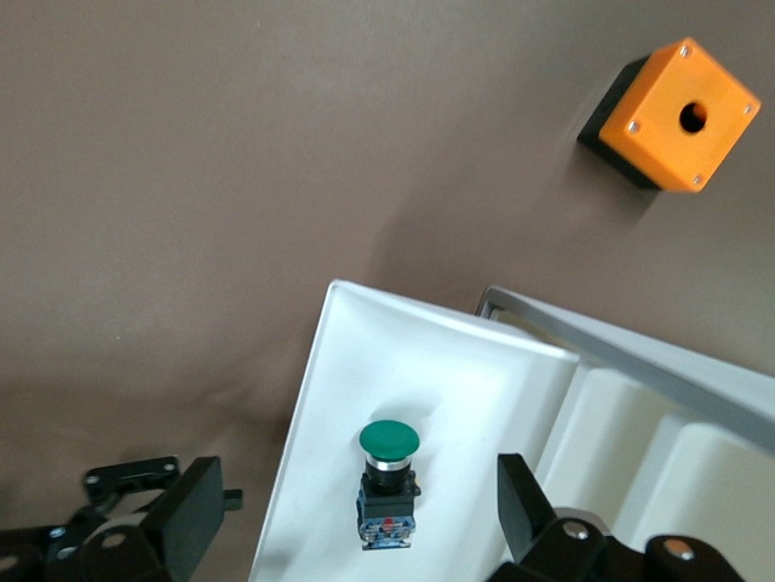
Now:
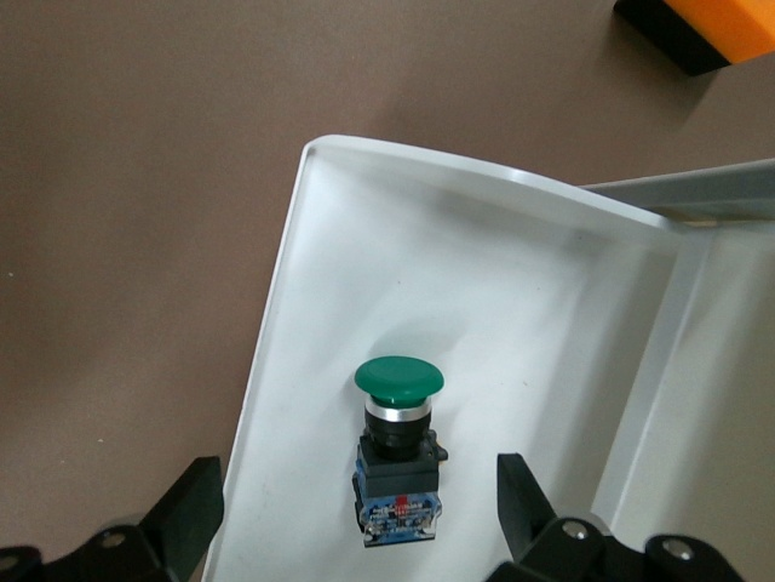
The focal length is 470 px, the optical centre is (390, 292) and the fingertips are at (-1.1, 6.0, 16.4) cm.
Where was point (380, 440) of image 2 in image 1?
[375, 481]
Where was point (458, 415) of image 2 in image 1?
[432, 460]
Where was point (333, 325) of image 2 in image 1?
[346, 398]
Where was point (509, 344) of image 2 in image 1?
[470, 413]
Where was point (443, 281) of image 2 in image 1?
[424, 370]
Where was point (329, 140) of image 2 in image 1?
[347, 285]
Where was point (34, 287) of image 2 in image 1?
[133, 349]
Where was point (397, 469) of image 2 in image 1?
[386, 501]
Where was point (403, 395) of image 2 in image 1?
[391, 454]
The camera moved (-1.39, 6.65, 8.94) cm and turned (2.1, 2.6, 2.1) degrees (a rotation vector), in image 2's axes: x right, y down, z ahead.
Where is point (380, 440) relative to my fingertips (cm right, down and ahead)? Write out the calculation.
In image 1: (375, 481)
Lens distortion: small
Corrected for the turn = (375, 481) rotated by (-2.1, -2.6, -2.1) degrees = (361, 503)
Shift in y = 503 - 440 = 63 px
Pixels from centre = 503 - 292 = 211 px
Depth = (focal length * move down - pixels from centre * move ahead) / shift = (470 * 6.65 - 211 * 8.94) / 63 = (3125.5 - 1886.34) / 63 = 1239.16 / 63 = 19.7 cm
Right of the camera = (x - centre x) * depth / focal length = (380 - 390) * 19.7 / 470 = -0.4 cm
Down from the camera = (y - centre y) * depth / focal length = (440 - 292) * 19.7 / 470 = 6.2 cm
Offset = (right, down, depth) - fingertips = (-0.4, 6.2, 19.7) - (-1.1, 6.0, 16.4) = (0.7, 0.2, 3.3) cm
Would the fingertips close on that exact spot? no
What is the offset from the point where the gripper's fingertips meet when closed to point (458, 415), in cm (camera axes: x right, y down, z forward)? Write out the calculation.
In image 1: (432, 460)
Lens distortion: small
Corrected for the turn = (432, 460) rotated by (-2.1, -2.6, -2.1) degrees = (418, 478)
Shift in y = 478 - 415 = 63 px
Pixels from centre = 478 - 292 = 186 px
Depth = (focal length * move down - pixels from centre * move ahead) / shift = (470 * 6.65 - 186 * 8.94) / 63 = (3125.5 - 1662.84) / 63 = 1462.66 / 63 = 23.2 cm
Right of the camera = (x - centre x) * depth / focal length = (458 - 390) * 23.2 / 470 = 3.4 cm
Down from the camera = (y - centre y) * depth / focal length = (415 - 292) * 23.2 / 470 = 6.1 cm
Offset = (right, down, depth) - fingertips = (3.4, 6.1, 23.2) - (-1.1, 6.0, 16.4) = (4.5, 0.1, 6.8) cm
Would the fingertips close on that exact spot? no
